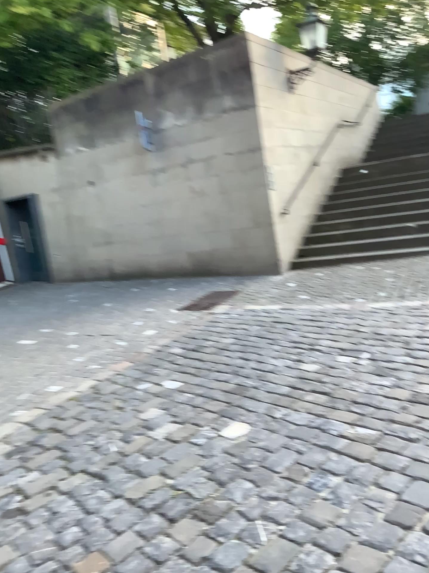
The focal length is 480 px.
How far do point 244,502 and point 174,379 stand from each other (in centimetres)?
171

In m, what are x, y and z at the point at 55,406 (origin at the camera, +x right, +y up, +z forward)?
(-1.17, -0.88, 3.53)

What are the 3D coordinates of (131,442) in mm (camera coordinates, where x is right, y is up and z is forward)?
(-476, -899, 2774)

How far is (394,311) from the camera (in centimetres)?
443

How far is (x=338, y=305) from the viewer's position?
4973 millimetres

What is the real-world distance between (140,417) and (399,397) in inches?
62.3

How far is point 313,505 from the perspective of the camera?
1.96 metres

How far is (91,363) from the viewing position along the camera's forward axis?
14.4 ft

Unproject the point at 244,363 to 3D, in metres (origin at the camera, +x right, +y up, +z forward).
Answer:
(0.23, -0.61, 3.78)

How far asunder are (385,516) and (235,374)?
1830mm

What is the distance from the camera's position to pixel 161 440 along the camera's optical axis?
2744mm

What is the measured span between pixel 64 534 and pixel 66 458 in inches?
27.7

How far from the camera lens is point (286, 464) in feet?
7.50

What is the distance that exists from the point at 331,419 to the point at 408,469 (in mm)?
568

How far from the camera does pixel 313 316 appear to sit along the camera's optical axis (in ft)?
15.4

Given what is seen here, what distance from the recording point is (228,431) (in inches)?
107

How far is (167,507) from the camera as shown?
2116 mm

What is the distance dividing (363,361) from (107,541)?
2111mm
